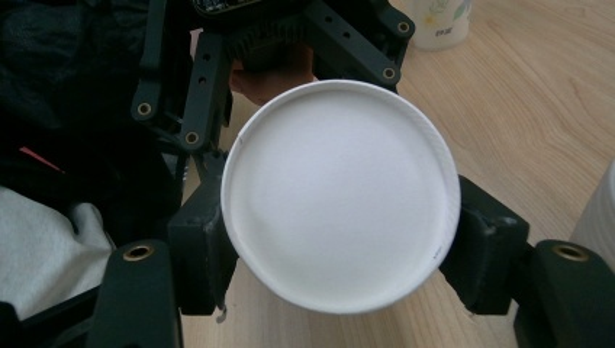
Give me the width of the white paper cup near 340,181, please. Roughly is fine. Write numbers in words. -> Fifty-seven millimetres
